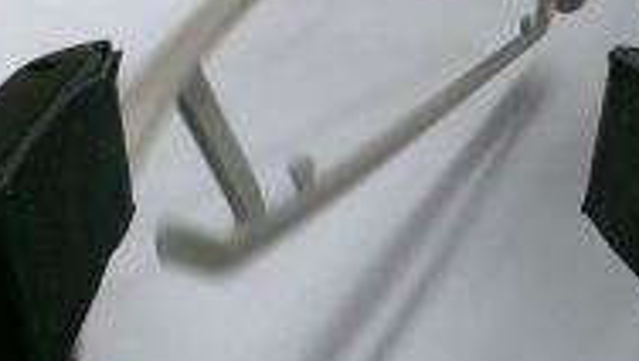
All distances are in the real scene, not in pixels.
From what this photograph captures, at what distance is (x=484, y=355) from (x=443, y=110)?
0.516ft

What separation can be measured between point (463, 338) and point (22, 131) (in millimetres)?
331

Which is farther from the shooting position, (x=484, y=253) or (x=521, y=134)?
(x=521, y=134)

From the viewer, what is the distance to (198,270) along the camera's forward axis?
375 mm

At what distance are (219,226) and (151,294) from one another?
5.3 cm

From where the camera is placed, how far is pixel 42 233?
0.084 meters

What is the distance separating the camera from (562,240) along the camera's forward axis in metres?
0.434

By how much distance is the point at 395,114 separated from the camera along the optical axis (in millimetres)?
470

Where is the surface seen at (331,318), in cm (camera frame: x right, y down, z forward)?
(0.6, 7.0, 37.6)

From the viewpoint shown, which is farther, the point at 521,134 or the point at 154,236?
the point at 521,134

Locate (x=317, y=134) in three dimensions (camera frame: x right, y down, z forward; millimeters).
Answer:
(-1, -28, 447)

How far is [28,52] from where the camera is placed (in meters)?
0.444

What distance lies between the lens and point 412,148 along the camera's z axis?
0.455 m

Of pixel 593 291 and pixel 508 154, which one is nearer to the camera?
pixel 593 291

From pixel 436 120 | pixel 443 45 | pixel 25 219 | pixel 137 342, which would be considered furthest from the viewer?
pixel 443 45

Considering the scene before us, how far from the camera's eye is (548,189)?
45.6cm

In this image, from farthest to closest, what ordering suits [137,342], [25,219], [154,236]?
[154,236]
[137,342]
[25,219]

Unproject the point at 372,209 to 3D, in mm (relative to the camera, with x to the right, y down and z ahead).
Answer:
(30, 16, 422)

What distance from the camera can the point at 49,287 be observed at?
0.086 meters

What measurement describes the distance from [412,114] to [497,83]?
0.083 metres

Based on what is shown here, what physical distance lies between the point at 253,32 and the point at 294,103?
0.066 meters

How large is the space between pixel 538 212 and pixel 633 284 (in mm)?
66

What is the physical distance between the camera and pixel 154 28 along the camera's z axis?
0.475 metres
